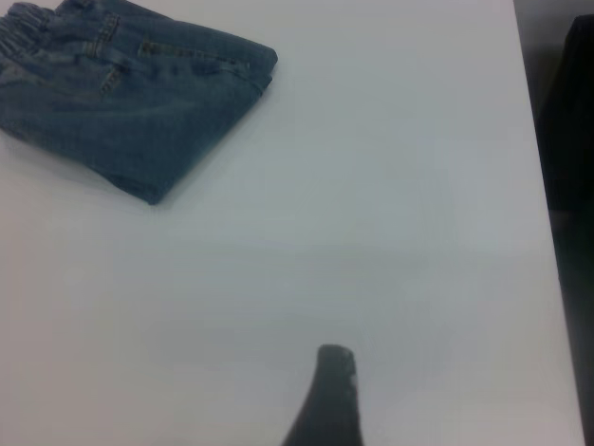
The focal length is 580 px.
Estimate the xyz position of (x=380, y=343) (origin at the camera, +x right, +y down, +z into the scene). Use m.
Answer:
(0.063, 0.092, 0.440)

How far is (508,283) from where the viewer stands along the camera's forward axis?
47.2 cm

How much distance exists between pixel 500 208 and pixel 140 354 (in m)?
0.326

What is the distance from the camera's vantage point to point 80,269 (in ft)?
1.537

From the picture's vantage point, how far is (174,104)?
1.760 feet

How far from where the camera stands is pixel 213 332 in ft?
1.446

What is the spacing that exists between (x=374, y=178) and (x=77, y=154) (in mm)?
260

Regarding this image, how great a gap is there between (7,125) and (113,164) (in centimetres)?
10.0

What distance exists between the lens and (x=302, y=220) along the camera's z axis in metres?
0.499

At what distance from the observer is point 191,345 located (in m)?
0.435

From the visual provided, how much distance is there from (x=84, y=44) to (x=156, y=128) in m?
0.141

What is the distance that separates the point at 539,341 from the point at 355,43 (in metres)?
0.358

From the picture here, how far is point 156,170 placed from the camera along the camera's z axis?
0.495 metres

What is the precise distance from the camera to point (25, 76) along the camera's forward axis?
522 mm

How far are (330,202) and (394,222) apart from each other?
58 mm

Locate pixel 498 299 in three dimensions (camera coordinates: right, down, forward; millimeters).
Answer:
(160, 61, 464)

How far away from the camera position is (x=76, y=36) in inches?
23.06

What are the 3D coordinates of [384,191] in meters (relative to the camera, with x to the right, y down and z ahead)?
(0.079, -0.029, 0.519)
